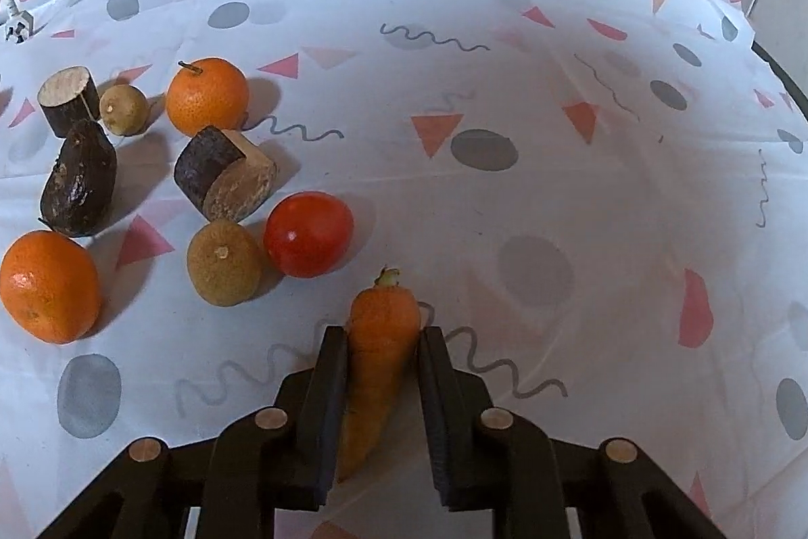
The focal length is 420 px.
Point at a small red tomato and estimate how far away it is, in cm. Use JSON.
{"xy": [310, 227], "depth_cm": 12.9}
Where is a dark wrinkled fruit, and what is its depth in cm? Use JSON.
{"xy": [77, 193], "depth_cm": 13.0}
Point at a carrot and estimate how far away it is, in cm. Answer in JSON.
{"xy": [385, 316], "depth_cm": 11.5}
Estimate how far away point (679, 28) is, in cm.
29.5
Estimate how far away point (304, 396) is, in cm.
8.6
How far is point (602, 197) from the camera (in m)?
0.168
